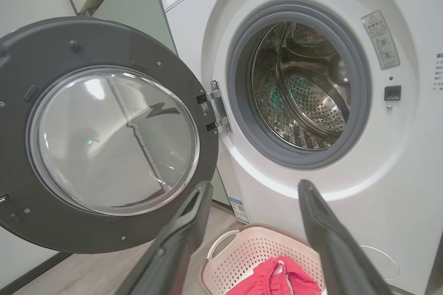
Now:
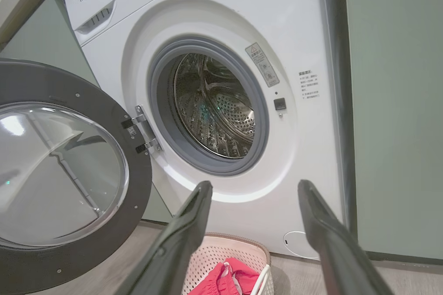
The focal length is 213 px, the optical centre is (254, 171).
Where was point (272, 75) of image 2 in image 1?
[391, 55]
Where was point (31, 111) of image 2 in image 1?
[113, 75]
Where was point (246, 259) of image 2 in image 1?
[302, 262]
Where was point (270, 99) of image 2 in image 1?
[380, 86]
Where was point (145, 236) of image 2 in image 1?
hidden
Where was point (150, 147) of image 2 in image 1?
[219, 125]
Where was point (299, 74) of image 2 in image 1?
[436, 56]
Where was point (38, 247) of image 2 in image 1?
[107, 213]
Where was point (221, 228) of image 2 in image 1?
[277, 221]
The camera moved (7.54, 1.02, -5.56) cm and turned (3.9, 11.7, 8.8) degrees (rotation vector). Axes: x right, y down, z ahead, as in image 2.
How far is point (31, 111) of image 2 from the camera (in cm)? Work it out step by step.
In image 1: (113, 75)
Lens distortion: too large to triangulate
Estimated depth: about 39.6 cm
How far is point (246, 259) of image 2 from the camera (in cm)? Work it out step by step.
In image 1: (302, 262)
Lens distortion: small
Corrected for the turn = (302, 262) rotated by (-3.9, -11.7, -8.8) degrees = (273, 271)
Shift in x = 273 - 246 = 27 px
Pixels from centre = 273 - 254 = 19 px
Depth = (focal length * move right - pixels from centre * move ahead) / shift = (213 * 7.54 - 19 * (-5.56)) / 27 = (1606.02 - (-105.64)) / 27 = 1711.66 / 27 = 63.4 cm
